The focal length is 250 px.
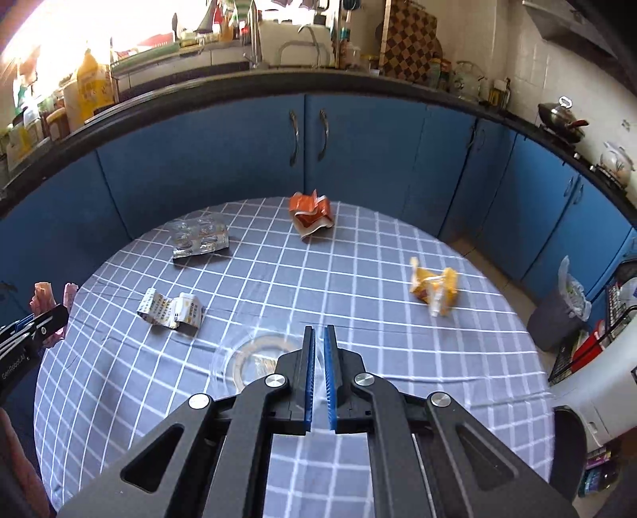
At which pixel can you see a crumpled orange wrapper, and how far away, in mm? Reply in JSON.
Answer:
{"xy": [311, 213], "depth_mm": 273}

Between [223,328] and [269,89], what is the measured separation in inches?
14.72

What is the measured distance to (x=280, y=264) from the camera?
0.256 metres

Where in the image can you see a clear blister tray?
(199,239)

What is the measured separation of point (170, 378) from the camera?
0.163 meters

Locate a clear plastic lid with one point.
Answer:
(255, 359)

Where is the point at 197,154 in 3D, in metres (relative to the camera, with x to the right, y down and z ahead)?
(-0.198, -0.192, 0.334)

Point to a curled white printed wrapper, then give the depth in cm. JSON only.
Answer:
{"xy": [171, 310], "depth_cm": 19.8}

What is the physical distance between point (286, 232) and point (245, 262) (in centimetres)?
6.6

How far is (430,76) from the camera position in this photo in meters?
0.942

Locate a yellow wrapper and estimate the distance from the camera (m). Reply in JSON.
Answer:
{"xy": [434, 289], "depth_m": 0.191}

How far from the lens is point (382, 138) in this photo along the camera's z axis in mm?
516

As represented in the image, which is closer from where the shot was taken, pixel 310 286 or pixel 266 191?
pixel 310 286

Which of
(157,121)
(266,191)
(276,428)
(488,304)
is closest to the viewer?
(276,428)

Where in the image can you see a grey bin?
[557, 315]

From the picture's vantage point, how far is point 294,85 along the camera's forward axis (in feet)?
1.107

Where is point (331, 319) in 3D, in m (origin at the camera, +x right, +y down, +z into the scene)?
(0.012, 0.043, 0.213)

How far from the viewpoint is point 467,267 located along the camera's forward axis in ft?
0.868

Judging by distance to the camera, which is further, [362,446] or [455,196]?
[455,196]

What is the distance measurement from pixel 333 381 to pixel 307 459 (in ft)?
0.352

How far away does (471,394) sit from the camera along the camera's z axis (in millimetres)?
161

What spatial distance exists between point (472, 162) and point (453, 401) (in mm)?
1081

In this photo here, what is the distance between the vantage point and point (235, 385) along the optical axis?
0.167 meters
